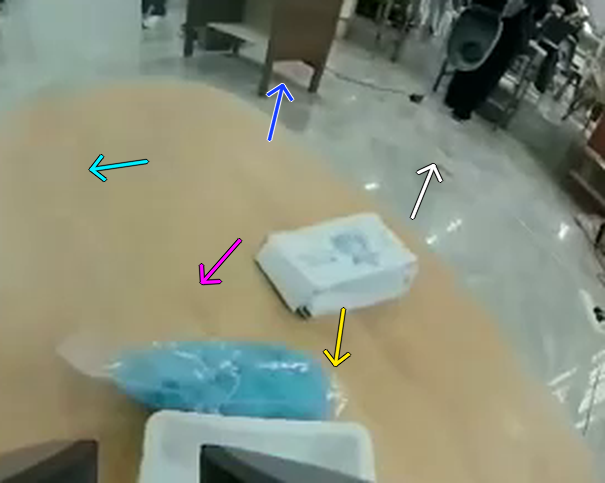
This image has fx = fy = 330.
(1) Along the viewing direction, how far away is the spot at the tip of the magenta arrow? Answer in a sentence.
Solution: Seen from the camera, the spot at the tip of the magenta arrow lies at a depth of 0.24 metres.
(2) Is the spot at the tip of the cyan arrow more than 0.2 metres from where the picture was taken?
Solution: yes
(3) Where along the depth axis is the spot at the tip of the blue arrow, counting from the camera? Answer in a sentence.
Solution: The camera's distance to the spot at the tip of the blue arrow comes out to 1.97 metres.
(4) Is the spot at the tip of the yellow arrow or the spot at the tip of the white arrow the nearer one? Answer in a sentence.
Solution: Looking at the spot at the tip of the yellow arrow and the spot at the tip of the white arrow, the camera sits closer to the spot at the tip of the yellow arrow.
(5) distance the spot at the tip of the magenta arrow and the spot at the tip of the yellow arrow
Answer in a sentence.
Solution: The direct distance between the spot at the tip of the magenta arrow and the spot at the tip of the yellow arrow works out to 0.11 metres.
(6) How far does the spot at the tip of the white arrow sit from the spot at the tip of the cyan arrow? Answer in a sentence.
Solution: Measured in 3D, the distance from the spot at the tip of the cyan arrow to the spot at the tip of the white arrow is 1.74 metres.
